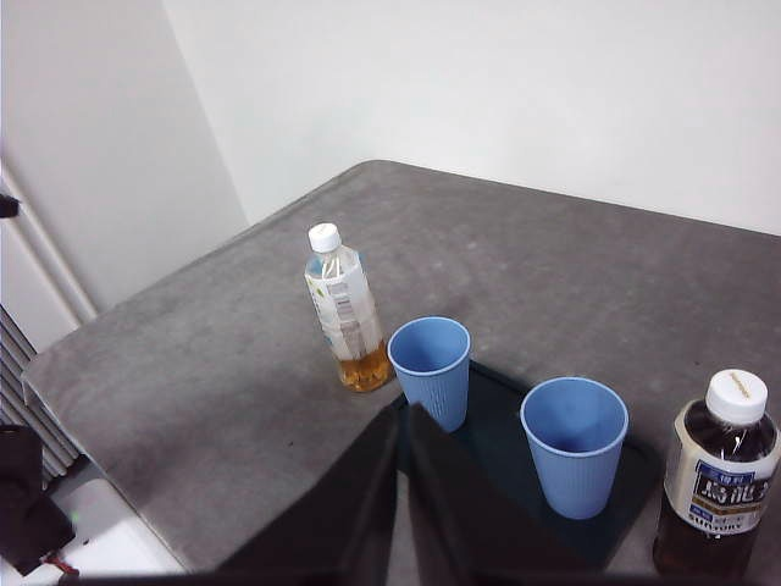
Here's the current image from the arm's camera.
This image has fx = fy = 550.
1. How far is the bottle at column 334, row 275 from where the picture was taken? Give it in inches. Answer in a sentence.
The bottle at column 334, row 275 is at a depth of 22.7 inches.
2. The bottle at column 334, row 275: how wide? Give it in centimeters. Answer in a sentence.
Width-wise, the bottle at column 334, row 275 comes in at 6.2 centimeters.
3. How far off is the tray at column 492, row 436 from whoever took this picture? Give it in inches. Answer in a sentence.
The tray at column 492, row 436 lies at roughly 22.6 inches from the camera.
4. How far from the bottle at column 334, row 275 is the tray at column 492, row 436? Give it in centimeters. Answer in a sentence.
The distance of the tray at column 492, row 436 from the bottle at column 334, row 275 is about 23.6 centimeters.
